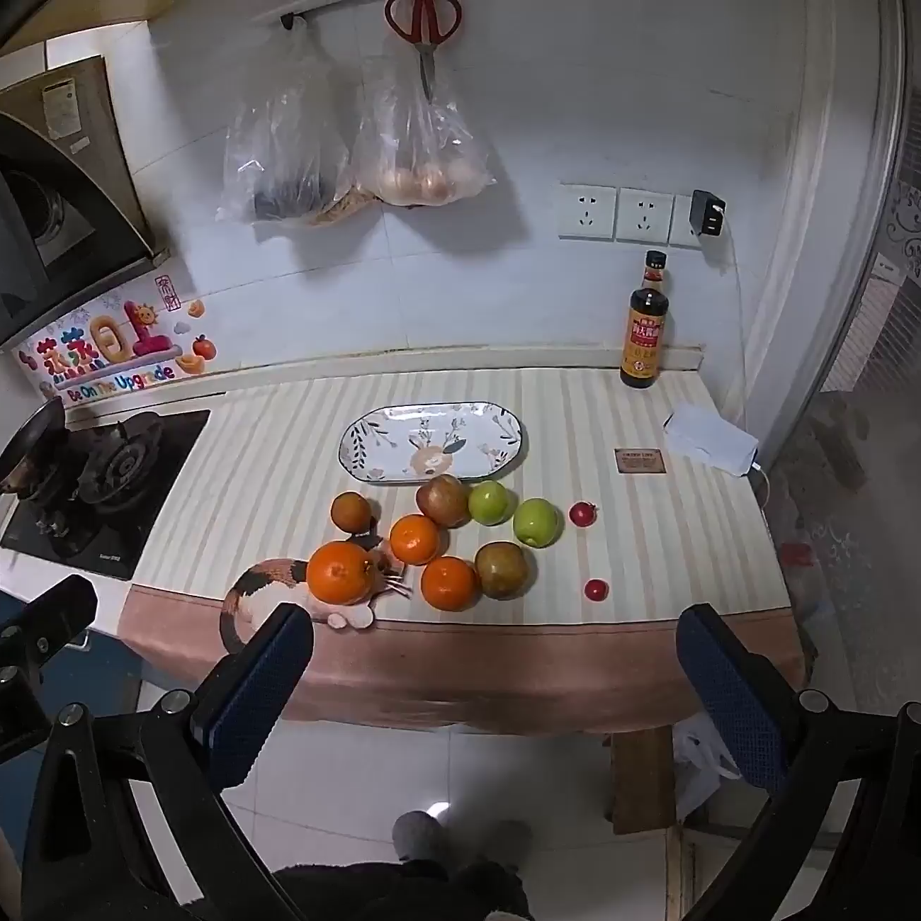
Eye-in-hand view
Prompt: Moving the sauce bottle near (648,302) toward the plate near (392,445): is that a move to the left or to the right in this view?
A: left B: right
Response: A

Prompt: When the sauce bottle is moved to the brownish fruit near (444,500), does it go right or left in the photo?
A: left B: right
Response: A

Prompt: To reach the tangerine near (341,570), does the sauce bottle need to go left or right, judging by the image?
A: left B: right
Response: A

Prompt: Considering the gripper fingers open to 5 centimetres, is the brownish fruit near (444,500) narrow enough to fit between them?
A: No B: Yes
Response: A

Prompt: If the sauce bottle were slid to the brownish fruit near (444,500), which way would it move in the image, down or up?
A: up B: down
Response: B

Prompt: To get to the sauce bottle, what vertical direction in the photo does the tangerine need to move in?
A: down B: up
Response: B

